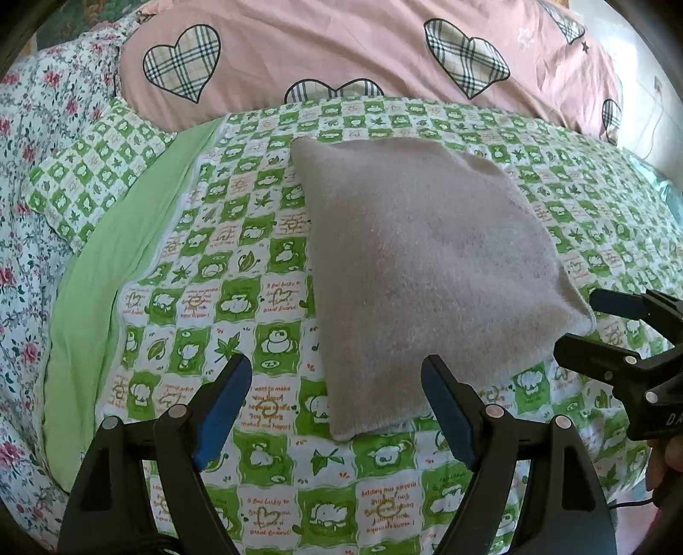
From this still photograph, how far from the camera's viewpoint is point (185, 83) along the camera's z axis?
377mm

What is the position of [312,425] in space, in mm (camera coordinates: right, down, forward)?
(-16, 94, 160)

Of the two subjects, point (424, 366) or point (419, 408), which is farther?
point (419, 408)

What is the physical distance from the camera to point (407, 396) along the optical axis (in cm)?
14.1

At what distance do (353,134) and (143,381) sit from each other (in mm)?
429

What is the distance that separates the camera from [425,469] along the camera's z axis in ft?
0.439

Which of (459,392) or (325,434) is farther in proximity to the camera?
(325,434)

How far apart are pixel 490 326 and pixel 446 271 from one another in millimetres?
47

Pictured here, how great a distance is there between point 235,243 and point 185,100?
0.463m

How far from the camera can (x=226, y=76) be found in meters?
0.382

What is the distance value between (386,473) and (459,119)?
1.831 ft

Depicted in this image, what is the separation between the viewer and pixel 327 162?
0.245 meters

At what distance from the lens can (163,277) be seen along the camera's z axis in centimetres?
25.4

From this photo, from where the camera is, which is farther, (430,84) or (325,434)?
(430,84)

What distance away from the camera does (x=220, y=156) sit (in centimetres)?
37.8

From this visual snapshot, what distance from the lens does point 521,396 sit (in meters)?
0.153

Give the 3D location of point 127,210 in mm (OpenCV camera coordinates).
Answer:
(-372, -137, 347)
